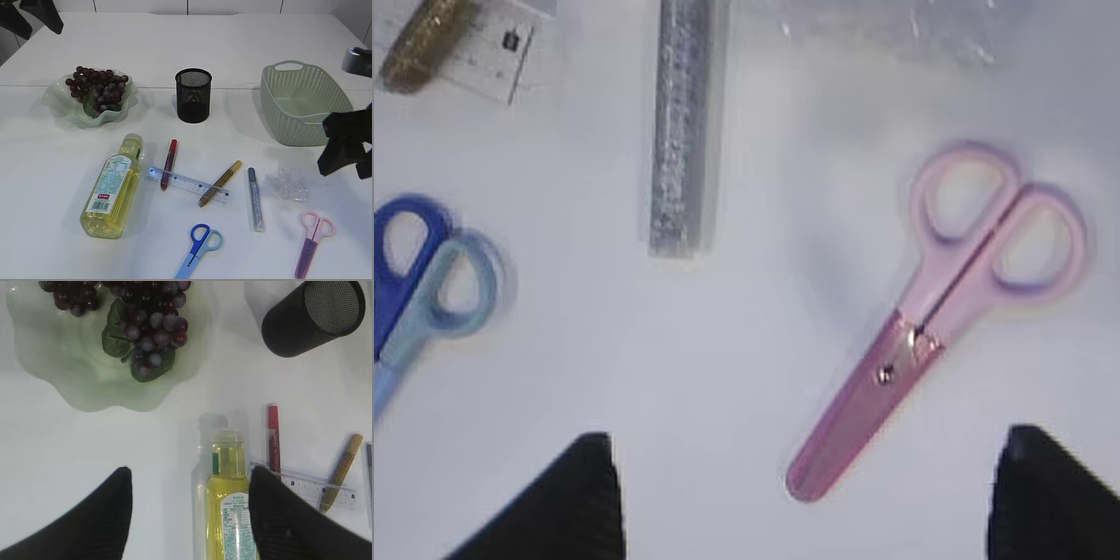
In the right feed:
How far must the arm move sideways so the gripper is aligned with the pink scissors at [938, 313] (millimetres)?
right 43
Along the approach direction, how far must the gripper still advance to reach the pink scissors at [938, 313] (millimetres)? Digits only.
133
